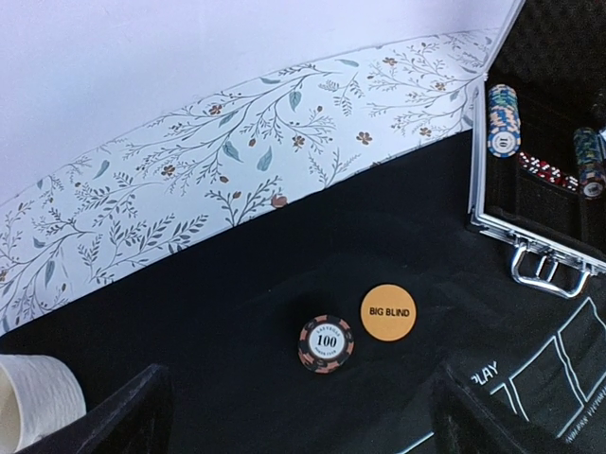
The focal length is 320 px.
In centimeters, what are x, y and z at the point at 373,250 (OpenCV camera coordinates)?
(6.5, 2.4, 28.2)

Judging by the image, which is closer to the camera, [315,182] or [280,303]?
[280,303]

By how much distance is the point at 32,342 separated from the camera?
9.68 inches

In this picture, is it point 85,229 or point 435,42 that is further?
point 435,42

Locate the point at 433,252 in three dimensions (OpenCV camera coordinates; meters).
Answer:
(0.122, 0.027, 0.279)

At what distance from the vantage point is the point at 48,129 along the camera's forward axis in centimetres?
28.0

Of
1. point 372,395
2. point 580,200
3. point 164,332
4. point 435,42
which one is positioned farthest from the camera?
point 435,42

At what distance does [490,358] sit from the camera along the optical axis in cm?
23.7

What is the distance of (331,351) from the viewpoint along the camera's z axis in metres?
0.223

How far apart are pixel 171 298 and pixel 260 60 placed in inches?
11.14

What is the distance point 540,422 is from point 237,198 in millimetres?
372

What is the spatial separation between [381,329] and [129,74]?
35.1 cm

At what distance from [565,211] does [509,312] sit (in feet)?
0.500

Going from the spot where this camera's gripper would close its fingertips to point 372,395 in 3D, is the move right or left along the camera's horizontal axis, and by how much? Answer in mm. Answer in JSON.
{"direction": "right", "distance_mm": 58}

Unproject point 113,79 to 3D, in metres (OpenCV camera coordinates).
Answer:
(-0.198, -0.151, 0.279)

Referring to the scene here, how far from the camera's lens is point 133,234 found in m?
0.295

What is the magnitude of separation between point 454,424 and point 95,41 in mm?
372

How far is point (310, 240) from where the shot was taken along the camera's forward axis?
28.7 centimetres

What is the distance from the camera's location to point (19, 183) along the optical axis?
31.0 cm

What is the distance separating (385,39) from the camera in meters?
0.393

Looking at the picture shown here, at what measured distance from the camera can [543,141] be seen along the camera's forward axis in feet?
1.074

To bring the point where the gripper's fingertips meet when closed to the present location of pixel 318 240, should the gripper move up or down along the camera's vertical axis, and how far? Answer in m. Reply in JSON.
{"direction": "up", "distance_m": 0.036}

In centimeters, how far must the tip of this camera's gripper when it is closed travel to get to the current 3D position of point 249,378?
17.1

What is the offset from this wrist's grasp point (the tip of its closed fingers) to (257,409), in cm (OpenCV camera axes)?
(-3.5, 9.9, 13.7)

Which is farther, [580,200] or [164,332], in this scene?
[580,200]

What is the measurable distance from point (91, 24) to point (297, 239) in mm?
284

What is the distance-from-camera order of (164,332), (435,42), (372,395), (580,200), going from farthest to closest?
(435,42)
(580,200)
(164,332)
(372,395)
